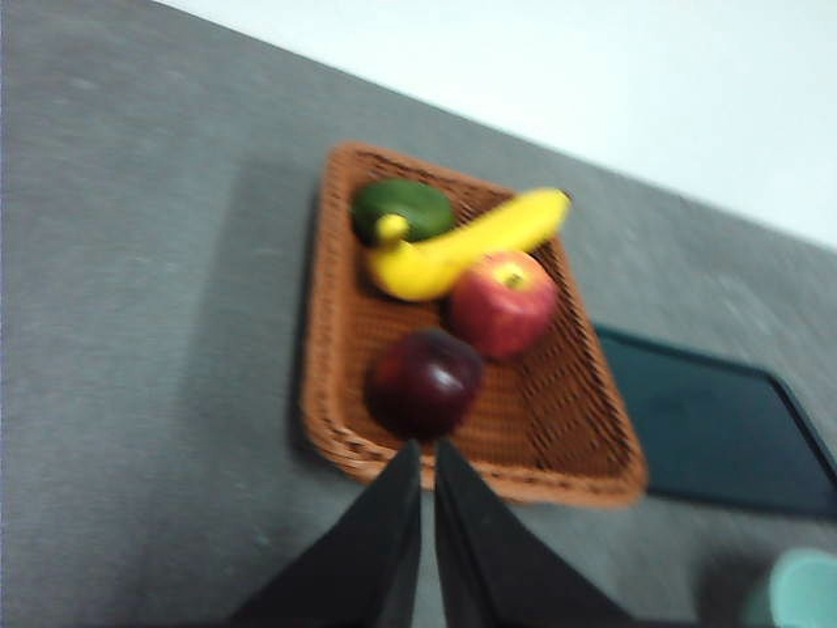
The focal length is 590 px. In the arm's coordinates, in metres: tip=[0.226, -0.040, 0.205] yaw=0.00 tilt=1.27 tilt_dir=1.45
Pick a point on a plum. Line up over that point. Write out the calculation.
Plum: pixel (424, 382)
Spot straight below the gripper: below the picture
Offset right in the picture ~ 0.043 m
Offset up in the picture ~ 0.147 m
Picture right, in the arm's axes = (cos(yaw), sin(yaw)) = (cos(0.00), sin(0.00)) = (1.000, 0.000)
Picture up, in the arm's axes = (-sin(yaw), cos(yaw)) = (0.000, 1.000)
Move = offset right * picture right + offset up * picture up = 0.043 * (1.000, 0.000) + 0.147 * (0.000, 1.000) = (0.043, 0.147) m
New position = tip + move = (0.226, -0.040) + (0.043, 0.147) = (0.269, 0.107) m
Distance to move = sqrt(0.043**2 + 0.147**2) = 0.153 m
Already lined up (within 0.02 m)? 0.153 >= 0.02, so no
